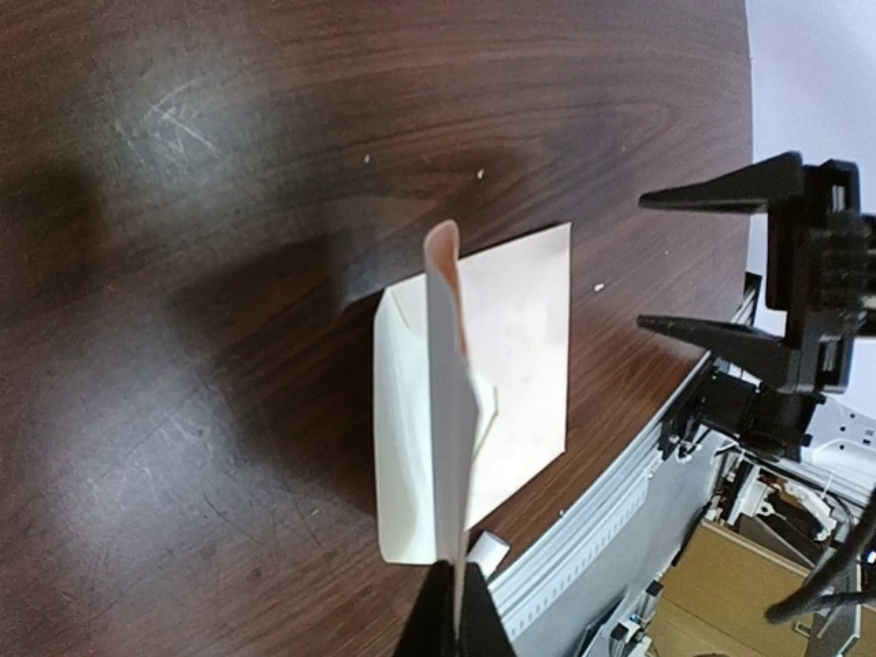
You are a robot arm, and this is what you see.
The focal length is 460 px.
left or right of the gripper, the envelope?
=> right
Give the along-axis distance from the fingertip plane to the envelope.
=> roughly 15.2 cm
